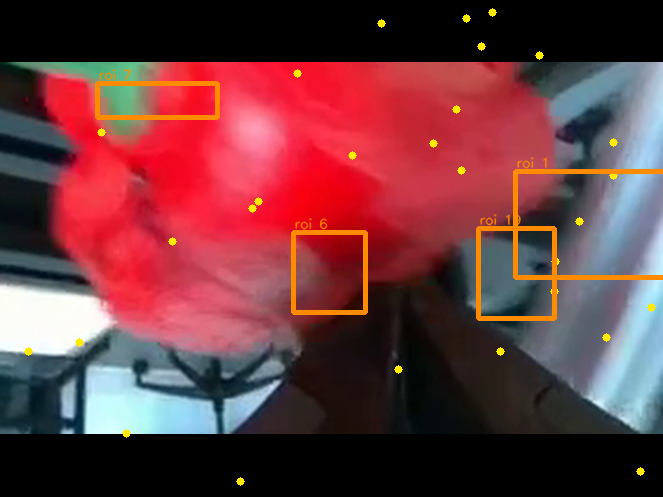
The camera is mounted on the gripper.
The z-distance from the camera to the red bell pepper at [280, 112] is 0.079 m.
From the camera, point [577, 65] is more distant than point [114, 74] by 0.064 m.
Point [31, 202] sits 0.160 m from the camera.
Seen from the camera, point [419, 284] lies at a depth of 0.104 m.
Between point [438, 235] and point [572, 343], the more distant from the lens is point [572, 343].
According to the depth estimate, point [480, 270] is 0.175 m from the camera.
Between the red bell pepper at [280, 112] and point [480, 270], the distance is 0.106 m.
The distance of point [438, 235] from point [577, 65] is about 0.078 m.
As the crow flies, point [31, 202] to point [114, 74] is 0.079 m.
